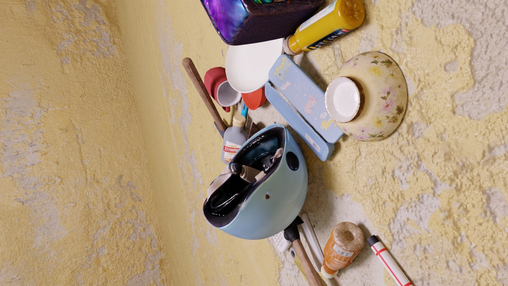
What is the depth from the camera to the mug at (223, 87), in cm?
105.3
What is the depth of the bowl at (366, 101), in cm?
57.5
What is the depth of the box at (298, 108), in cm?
71.7
